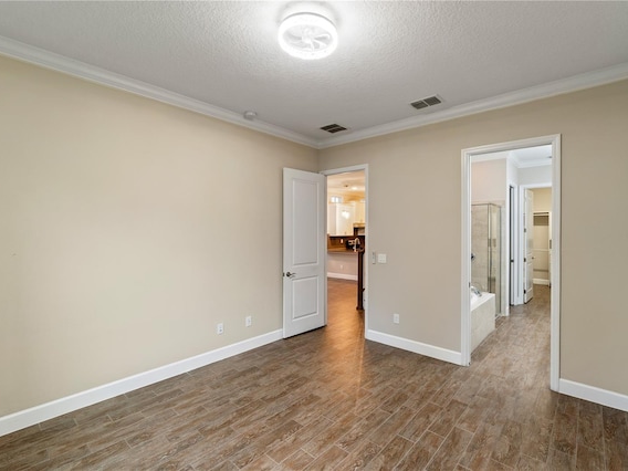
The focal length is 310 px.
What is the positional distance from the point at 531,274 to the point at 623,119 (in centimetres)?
484

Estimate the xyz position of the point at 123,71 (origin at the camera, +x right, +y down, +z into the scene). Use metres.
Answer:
(-1.63, -1.41, 2.72)

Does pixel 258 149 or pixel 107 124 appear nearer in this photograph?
pixel 107 124

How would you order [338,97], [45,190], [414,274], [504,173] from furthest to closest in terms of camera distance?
[504,173]
[414,274]
[338,97]
[45,190]

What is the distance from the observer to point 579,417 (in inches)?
92.1

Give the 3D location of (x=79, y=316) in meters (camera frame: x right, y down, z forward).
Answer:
(-1.96, 0.68, 2.67)

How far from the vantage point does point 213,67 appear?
2631 mm

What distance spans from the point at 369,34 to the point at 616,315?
2.99 m

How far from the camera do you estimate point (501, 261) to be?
5.20 metres

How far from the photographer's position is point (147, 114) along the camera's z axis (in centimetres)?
304

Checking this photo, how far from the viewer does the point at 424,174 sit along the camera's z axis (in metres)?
3.61

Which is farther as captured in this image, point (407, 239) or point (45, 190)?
point (407, 239)

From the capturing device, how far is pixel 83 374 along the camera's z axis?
8.83ft

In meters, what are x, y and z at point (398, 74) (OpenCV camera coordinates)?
(0.74, -1.40, 2.64)

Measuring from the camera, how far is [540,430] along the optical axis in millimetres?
2204

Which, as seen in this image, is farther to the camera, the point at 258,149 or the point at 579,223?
the point at 258,149

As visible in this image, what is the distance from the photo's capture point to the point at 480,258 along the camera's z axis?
5255 millimetres

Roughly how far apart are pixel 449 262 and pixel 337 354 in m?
1.71

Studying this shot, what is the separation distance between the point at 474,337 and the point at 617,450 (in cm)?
176

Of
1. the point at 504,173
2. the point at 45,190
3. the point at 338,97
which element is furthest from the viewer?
the point at 504,173

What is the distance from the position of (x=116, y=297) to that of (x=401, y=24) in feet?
10.4

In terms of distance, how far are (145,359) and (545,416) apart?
11.7 feet

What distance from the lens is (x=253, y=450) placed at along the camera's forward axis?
2.12 metres
